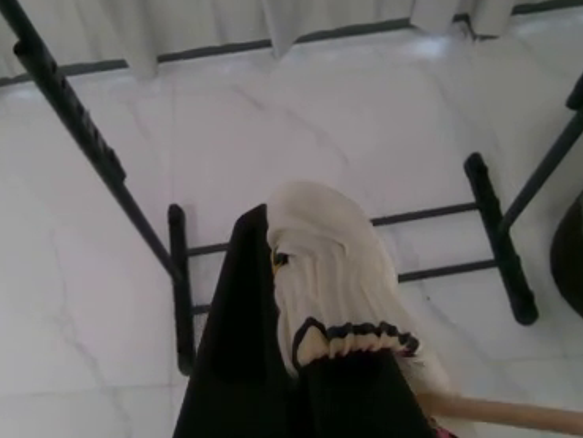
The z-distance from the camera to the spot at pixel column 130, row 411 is 1031mm.
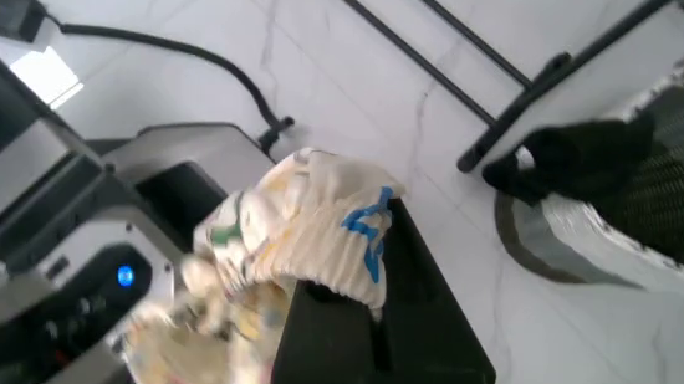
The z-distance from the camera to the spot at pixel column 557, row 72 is 803mm.
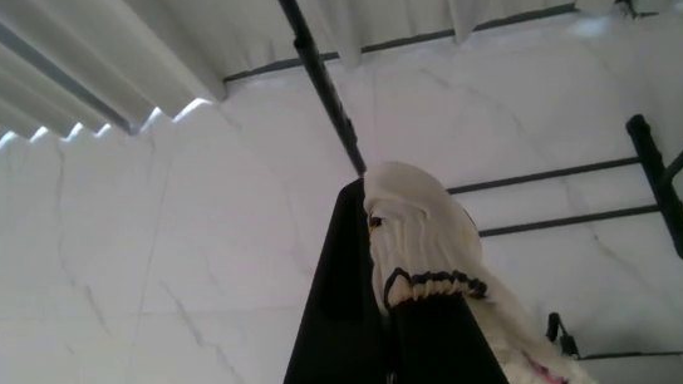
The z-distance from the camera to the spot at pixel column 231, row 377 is 1128mm.
